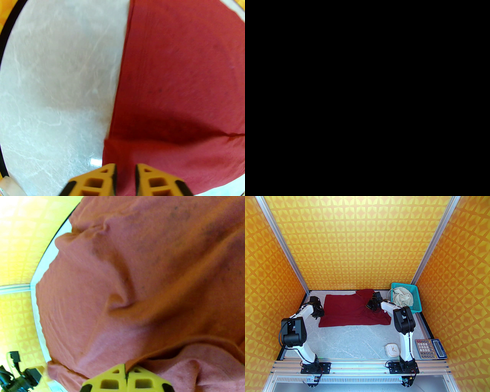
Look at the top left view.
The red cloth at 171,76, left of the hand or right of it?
Easy: right.
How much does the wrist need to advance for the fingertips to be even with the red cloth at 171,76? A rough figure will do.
Still 3 in.
